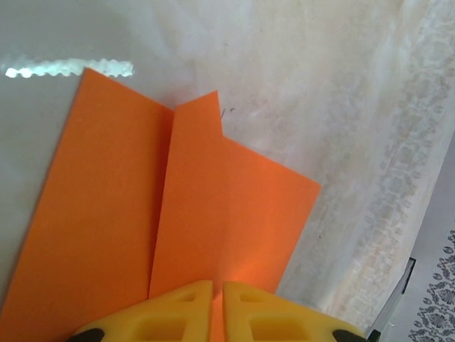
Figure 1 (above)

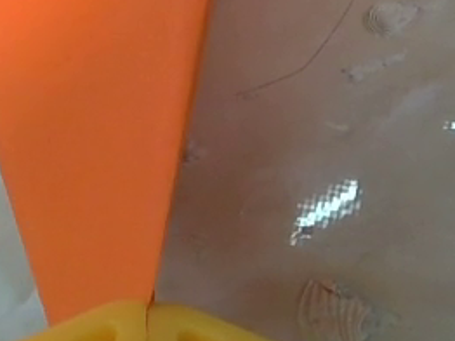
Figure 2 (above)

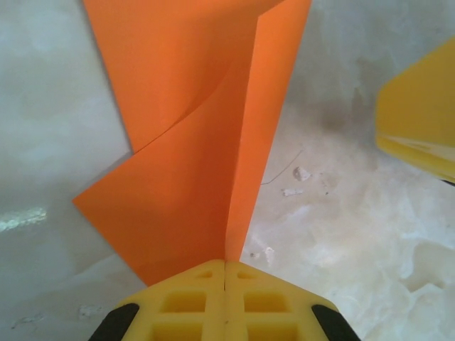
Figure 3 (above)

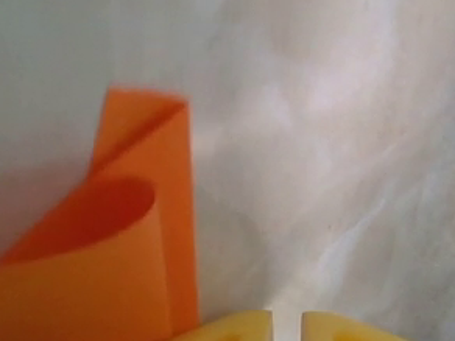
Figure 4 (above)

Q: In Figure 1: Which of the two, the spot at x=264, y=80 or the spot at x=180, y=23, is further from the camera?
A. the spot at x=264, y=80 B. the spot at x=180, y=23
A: A
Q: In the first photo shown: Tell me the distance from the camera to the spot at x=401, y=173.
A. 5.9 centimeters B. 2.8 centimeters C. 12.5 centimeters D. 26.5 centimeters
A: D
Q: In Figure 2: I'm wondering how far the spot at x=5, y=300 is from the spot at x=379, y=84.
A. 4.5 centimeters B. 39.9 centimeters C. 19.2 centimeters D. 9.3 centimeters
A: D
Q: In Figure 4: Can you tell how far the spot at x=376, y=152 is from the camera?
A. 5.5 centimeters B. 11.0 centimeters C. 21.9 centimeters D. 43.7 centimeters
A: B
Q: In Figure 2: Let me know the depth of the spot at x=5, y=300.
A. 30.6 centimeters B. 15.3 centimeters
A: B
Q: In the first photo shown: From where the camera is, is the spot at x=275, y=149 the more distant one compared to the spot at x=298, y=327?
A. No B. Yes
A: B
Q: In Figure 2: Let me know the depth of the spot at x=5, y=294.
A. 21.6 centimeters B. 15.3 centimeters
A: B
